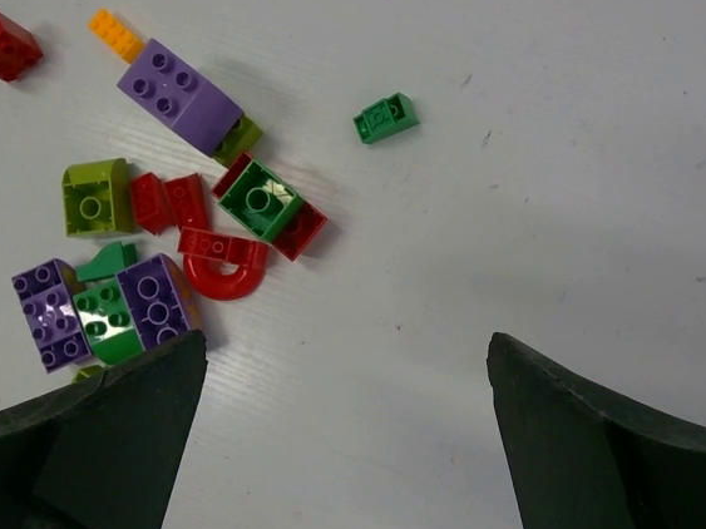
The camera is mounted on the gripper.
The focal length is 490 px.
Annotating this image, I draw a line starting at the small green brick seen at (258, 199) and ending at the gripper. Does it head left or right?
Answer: right
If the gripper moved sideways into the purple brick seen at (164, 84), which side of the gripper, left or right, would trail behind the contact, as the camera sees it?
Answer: right
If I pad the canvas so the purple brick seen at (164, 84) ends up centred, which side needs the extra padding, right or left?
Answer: left
